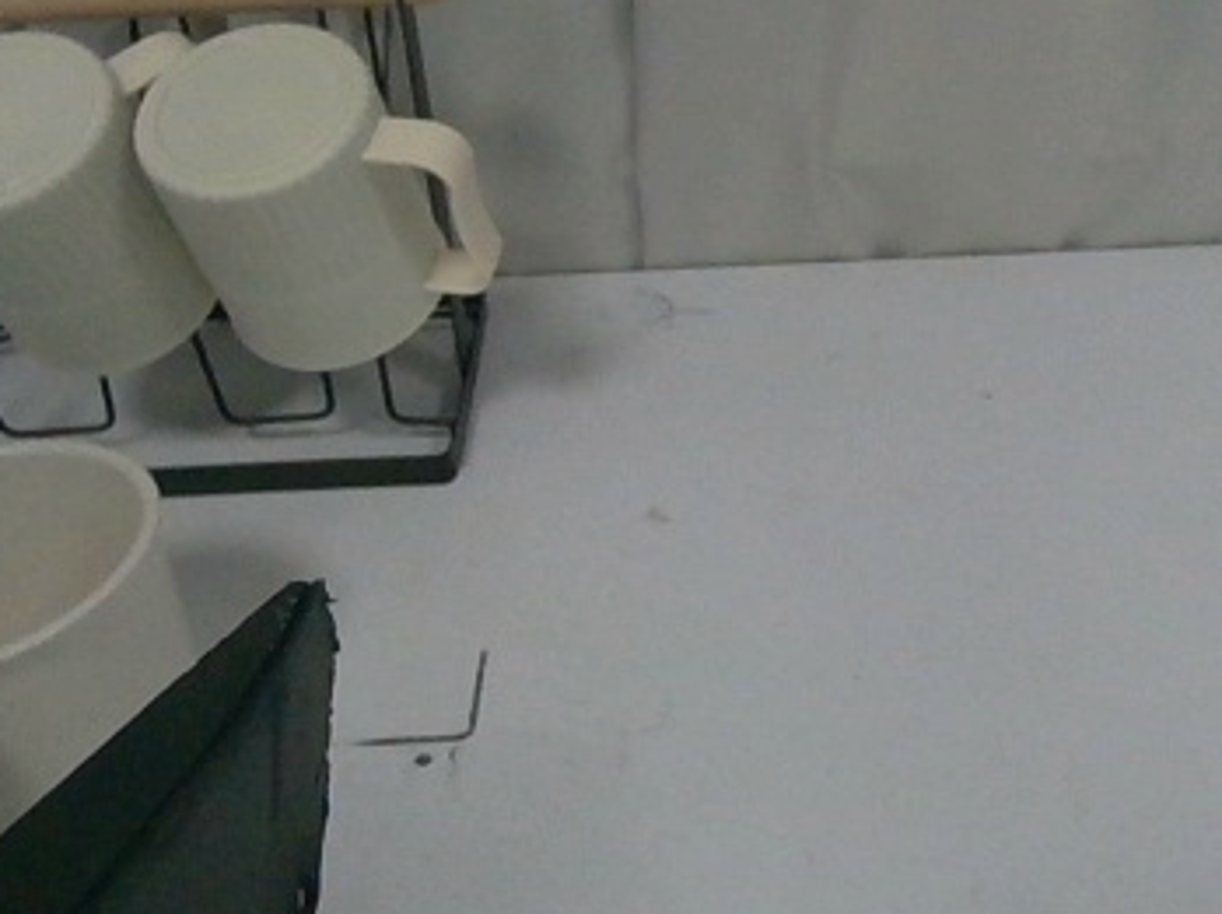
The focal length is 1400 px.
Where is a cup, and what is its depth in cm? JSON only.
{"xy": [292, 187], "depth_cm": 41.9}
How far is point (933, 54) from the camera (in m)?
0.578
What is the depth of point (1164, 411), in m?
0.551
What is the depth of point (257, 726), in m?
0.084
